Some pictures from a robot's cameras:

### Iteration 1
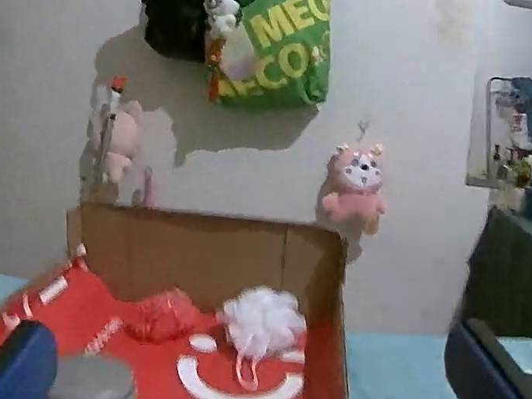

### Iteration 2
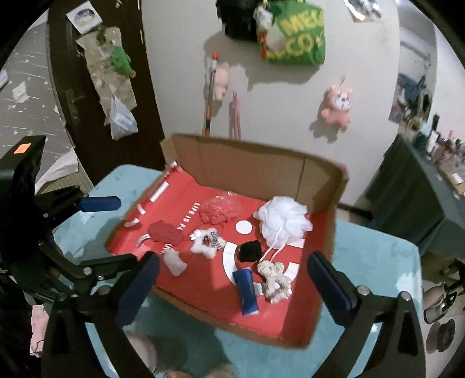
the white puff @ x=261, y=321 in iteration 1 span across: 88 millimetres
